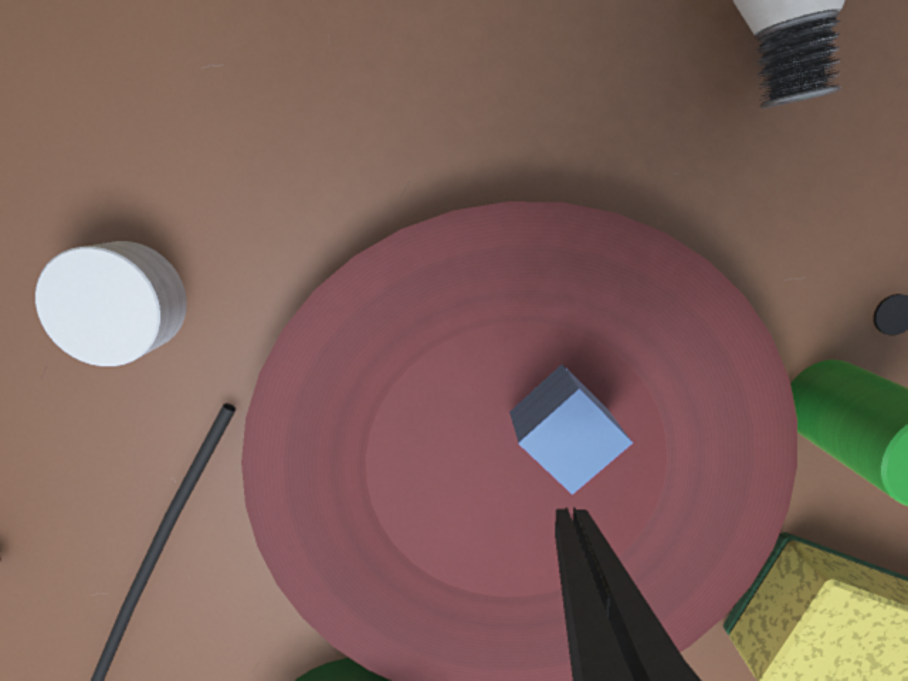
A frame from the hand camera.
Is the robot's tool lined up with the plate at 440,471, allowing 3.4 cm of error?
A: Yes
B: No
B: No

Is the robot's tool lined up with the block at 568,430, allowing 3 cm of error?
A: Yes
B: No
A: Yes

How far laterally do the gripper fingers have to travel to be aligned with the cylinder at 856,422?
A: left 11.9 cm
B: right 11.9 cm
B: right 11.9 cm

The spot at 830,646 is the target. How far do I shift sideways and vertically to align?
A: right 13.3 cm, down 9.6 cm
B: left 13.3 cm, down 9.6 cm
C: left 13.3 cm, up 9.6 cm
D: right 13.3 cm, up 9.6 cm
A: right 13.3 cm, down 9.6 cm

